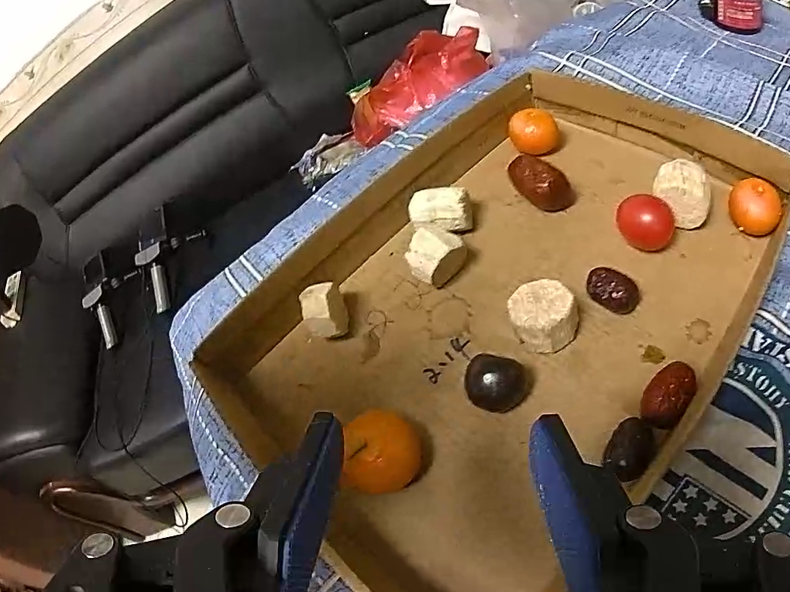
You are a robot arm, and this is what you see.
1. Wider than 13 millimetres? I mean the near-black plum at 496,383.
Yes
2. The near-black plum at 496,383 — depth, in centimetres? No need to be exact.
20 centimetres from the camera.
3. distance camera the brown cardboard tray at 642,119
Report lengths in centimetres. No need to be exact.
Depth: 27 centimetres.
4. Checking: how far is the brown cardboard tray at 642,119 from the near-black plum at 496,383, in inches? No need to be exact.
The distance is about 8 inches.
